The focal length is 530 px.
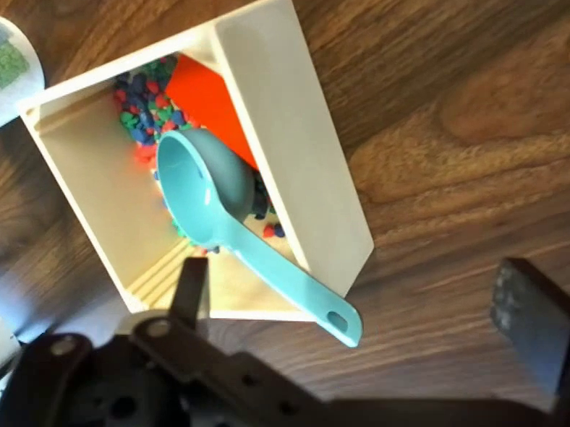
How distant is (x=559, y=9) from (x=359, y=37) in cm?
7.5

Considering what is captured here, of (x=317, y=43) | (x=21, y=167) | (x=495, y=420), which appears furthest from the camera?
(x=21, y=167)

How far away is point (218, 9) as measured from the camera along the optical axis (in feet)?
0.836

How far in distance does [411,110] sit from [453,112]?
18 millimetres

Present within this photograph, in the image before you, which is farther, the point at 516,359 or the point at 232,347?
the point at 232,347

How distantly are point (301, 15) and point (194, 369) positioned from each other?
7.37 inches

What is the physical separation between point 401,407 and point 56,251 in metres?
0.414

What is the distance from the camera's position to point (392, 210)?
0.274m

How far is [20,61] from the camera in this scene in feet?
1.038

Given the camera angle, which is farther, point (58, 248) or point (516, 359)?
point (58, 248)

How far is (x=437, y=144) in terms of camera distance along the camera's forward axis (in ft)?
0.802

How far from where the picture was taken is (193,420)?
96mm

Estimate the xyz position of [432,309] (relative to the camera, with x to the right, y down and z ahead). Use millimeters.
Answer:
(80, 53, 297)

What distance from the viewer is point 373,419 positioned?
0.085 meters

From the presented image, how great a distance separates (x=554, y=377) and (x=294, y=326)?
9.33 inches

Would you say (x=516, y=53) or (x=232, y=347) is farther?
(x=232, y=347)

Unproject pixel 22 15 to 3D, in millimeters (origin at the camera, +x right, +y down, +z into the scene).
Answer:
(-159, -121, 315)

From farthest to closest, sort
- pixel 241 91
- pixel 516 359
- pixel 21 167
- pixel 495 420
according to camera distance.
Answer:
1. pixel 21 167
2. pixel 516 359
3. pixel 241 91
4. pixel 495 420

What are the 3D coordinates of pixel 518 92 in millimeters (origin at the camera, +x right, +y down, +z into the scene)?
(92, -48, 218)

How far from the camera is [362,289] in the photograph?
0.312m

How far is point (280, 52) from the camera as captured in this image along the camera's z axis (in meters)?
0.226

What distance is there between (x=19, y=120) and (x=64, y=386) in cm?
33.8

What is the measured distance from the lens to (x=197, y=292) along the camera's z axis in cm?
13.2
